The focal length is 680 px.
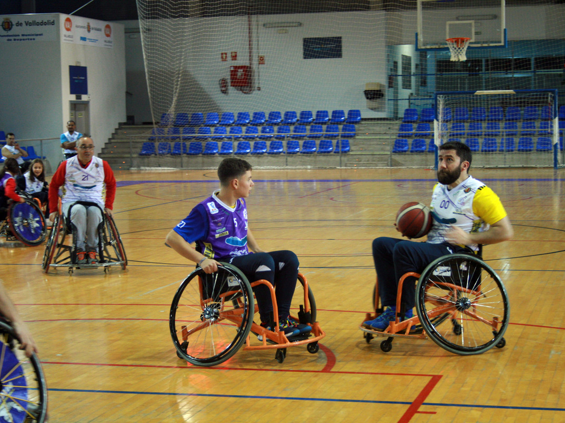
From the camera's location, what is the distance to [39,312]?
15.4ft

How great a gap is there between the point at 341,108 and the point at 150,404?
18903 mm

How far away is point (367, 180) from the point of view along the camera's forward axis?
1548cm

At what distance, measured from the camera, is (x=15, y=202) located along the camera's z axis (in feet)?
24.5

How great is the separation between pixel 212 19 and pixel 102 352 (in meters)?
17.6

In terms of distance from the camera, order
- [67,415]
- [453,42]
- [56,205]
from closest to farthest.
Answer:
[67,415] → [56,205] → [453,42]

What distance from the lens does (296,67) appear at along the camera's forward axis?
21.2 m

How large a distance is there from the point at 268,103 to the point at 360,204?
36.3ft

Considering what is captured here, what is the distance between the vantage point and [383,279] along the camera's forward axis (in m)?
3.76

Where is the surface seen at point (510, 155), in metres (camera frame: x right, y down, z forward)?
(6.21, -1.52, 18.65)

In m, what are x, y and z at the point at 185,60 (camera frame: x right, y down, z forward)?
(-2.96, -4.60, 20.72)

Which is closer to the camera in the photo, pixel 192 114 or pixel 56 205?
pixel 56 205

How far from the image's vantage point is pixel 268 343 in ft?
12.6

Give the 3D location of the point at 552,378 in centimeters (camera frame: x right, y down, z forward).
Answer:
(128, 79, 324)

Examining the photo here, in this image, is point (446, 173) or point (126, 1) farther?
point (126, 1)

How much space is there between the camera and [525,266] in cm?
599

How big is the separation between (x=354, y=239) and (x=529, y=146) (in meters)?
12.4

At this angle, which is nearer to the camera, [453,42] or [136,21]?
[453,42]

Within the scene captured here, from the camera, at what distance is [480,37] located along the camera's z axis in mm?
17531

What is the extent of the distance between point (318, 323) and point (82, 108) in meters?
18.8

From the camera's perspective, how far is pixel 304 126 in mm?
20525

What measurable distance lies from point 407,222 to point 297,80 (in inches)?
704

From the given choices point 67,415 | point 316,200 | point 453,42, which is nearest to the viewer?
point 67,415
